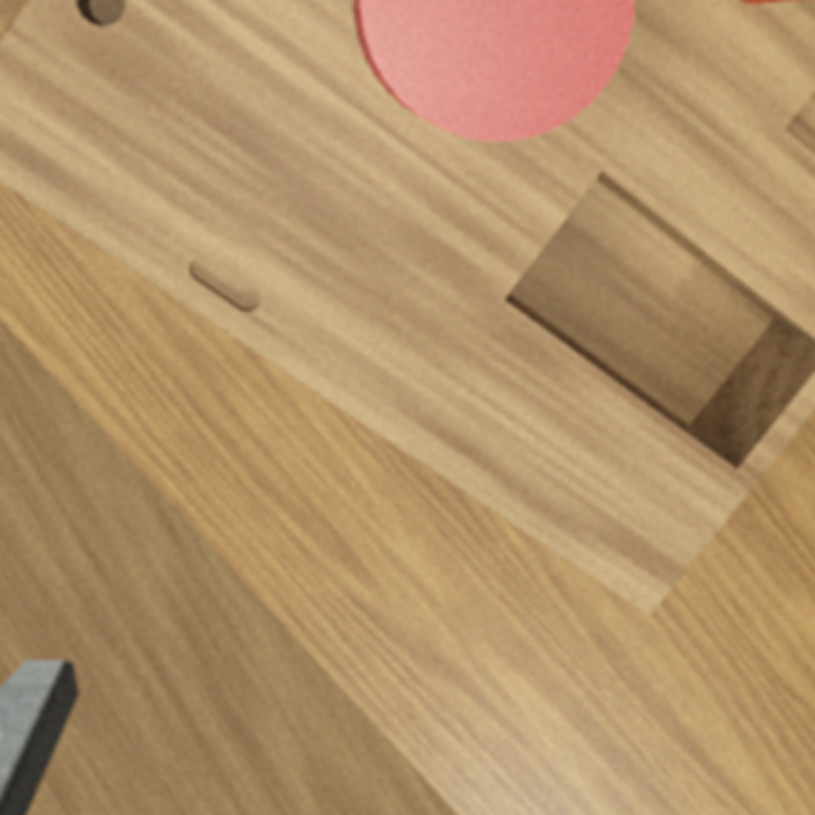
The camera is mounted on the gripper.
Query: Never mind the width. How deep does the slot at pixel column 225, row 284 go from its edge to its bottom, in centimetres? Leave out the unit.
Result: 0.3
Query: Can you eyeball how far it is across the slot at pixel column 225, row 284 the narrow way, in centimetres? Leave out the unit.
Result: 0.6
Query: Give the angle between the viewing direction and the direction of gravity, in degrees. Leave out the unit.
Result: 19
